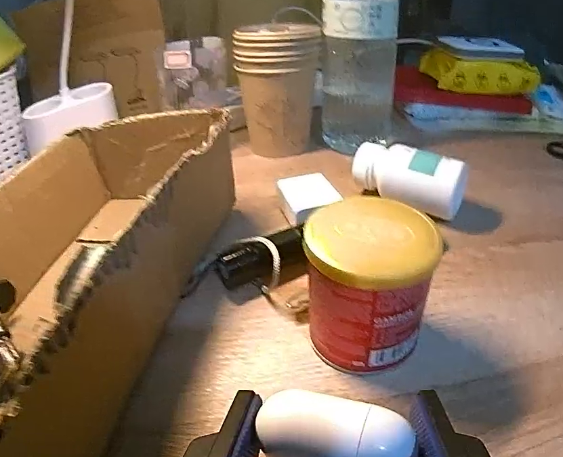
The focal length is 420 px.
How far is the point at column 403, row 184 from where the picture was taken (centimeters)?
~26.8 cm
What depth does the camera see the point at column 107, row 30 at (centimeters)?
~34.3 cm
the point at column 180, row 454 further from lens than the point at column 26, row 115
Nope
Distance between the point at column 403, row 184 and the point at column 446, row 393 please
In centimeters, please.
~14.6 cm
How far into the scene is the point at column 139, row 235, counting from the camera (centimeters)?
~16.1 cm
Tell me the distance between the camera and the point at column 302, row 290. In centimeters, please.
~22.4 cm
